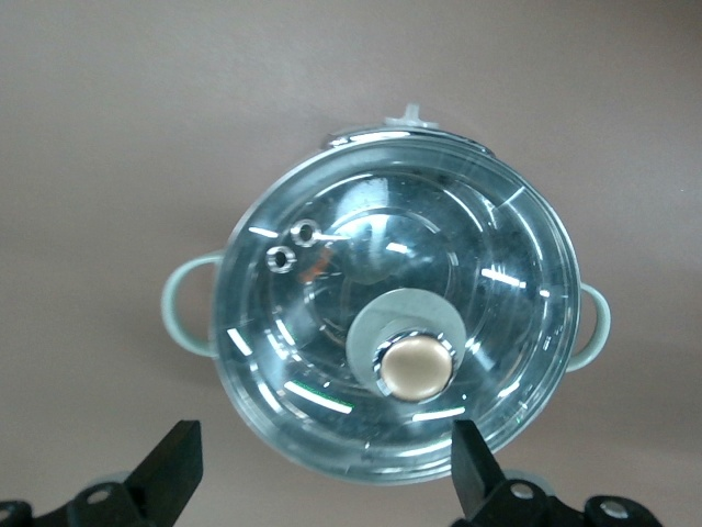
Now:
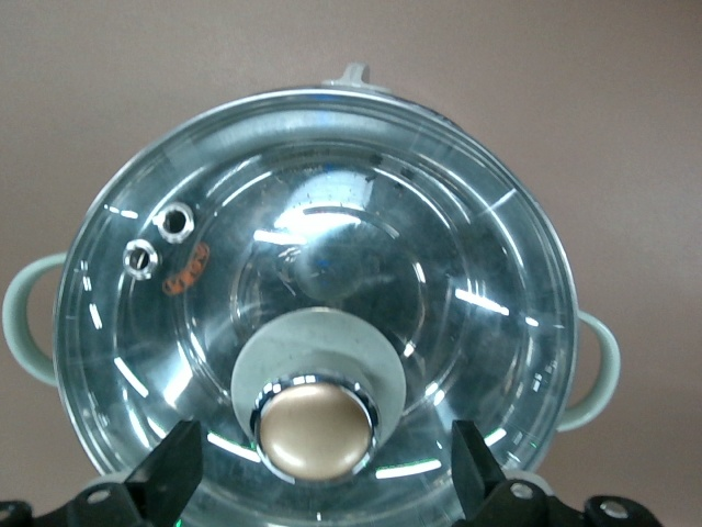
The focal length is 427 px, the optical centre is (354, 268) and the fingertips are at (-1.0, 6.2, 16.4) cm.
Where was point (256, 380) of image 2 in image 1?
[365, 339]
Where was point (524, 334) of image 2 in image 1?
[539, 302]
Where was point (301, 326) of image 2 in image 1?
[396, 301]
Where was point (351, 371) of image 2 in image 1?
[434, 329]
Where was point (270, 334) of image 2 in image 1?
[375, 307]
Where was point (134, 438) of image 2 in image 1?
[264, 400]
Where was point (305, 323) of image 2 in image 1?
[399, 298]
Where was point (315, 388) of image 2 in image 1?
[417, 339]
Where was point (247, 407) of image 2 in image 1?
[361, 357]
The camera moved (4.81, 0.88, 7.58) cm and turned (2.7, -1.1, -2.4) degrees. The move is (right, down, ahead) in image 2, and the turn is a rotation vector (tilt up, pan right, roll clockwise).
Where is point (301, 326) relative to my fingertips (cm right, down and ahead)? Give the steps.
In image 1: (396, 301)
Lens distortion: small
Corrected for the turn = (396, 301) rotated by (-2.7, 1.1, 2.4) degrees = (403, 323)
Shift in x = 403 − 301 = 102 px
Pixels from centre = 403 − 354 = 49 px
Depth = (focal length × move right − pixels from centre × move ahead) ÷ shift = (427 × 4.81 − 49 × 7.58) ÷ 102 = (2053.87 − 371.42) ÷ 102 = 1682.45 ÷ 102 = 16.5 cm
Right of the camera = (x − centre x) × depth ÷ focal length = (301 − 354) × 16.5 ÷ 427 = -2.0 cm
Down from the camera = (y − centre y) × depth ÷ focal length = (326 − 268) × 16.5 ÷ 427 = 2.2 cm
From the fingertips = (right, down, depth) − fingertips = (-2.0, 2.2, 16.5) − (-1.0, 6.2, 16.4) = (-1.0, -4.0, 0.1) cm
Would the fingertips close on that exact spot? no
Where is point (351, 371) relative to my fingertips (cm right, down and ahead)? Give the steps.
In image 1: (434, 329)
Lens distortion: small
Corrected for the turn = (434, 329) rotated by (-2.7, 1.1, 2.4) degrees = (440, 353)
Shift in x = 440 − 351 = 89 px
Pixels from centre = 440 − 354 = 86 px
Depth = (focal length × move right − pixels from centre × move ahead) ÷ shift = (427 × 4.81 − 86 × 7.58) ÷ 89 = (2053.87 − 651.88) ÷ 89 = 1401.99 ÷ 89 = 15.8 cm
Right of the camera = (x − centre x) × depth ÷ focal length = (351 − 354) × 15.8 ÷ 427 = -0.1 cm
Down from the camera = (y − centre y) × depth ÷ focal length = (371 − 268) × 15.8 ÷ 427 = 3.8 cm
From the fingertips = (right, down, depth) − fingertips = (-0.1, 3.8, 15.8) − (-1.0, 6.2, 16.4) = (0.9, -2.4, -0.6) cm
Would the fingertips close on that exact spot? no
